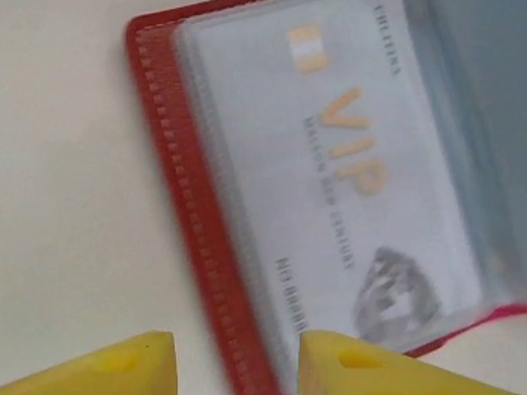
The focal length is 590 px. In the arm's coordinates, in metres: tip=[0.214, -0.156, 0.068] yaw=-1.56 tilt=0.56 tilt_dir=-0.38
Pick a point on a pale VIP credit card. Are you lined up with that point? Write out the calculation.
Pale VIP credit card: at (325, 159)
Where the gripper would land: (185, 295)
Gap right in the picture ≈ 0.037 m
Gap up in the picture ≈ 0.034 m
Picture right, in the arm's axes = (cos(yaw), sin(yaw)) = (cos(-1.56), sin(-1.56)) = (0.011, -1.000)
Picture up, in the arm's axes = (-sin(yaw), cos(yaw)) = (1.000, 0.011)
Move = gap right × picture right + gap up × picture up = 0.037 × (0.011, -1.000) + 0.034 × (1.000, 0.011) = (0.034, -0.037) m
Target = tip + move = (0.214, -0.156) + (0.034, -0.037) = (0.248, -0.193) m
Distance to move = √(0.034² + (-0.037)²) = 0.050 m
Lined up (within 0.02 m)? 0.050 ≥ 0.02, so no
